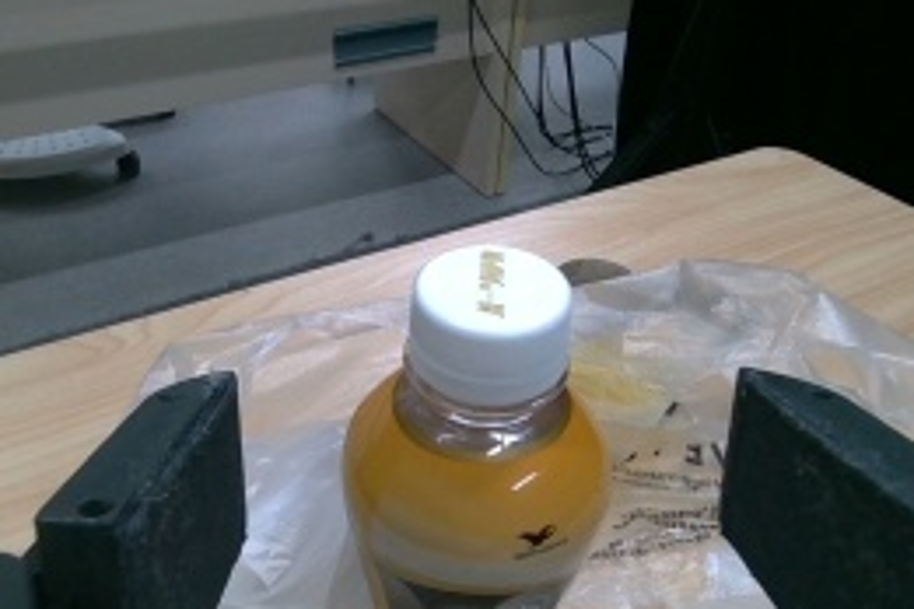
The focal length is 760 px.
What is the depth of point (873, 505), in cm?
7.4
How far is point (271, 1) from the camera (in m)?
1.27
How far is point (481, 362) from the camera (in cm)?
13.3
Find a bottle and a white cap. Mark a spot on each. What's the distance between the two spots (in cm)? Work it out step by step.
Bottle: pixel (474, 456), depth ≈ 14.5 cm
White cap: pixel (492, 299), depth ≈ 13.6 cm
Offset across the image ≈ 2.9 cm
Depth offset = 14.5 - 13.6 = 0.9 cm
Straight-line distance = √(offset across the image² + depth offset²) = √(2.9² + 0.9²) = 3.0 cm
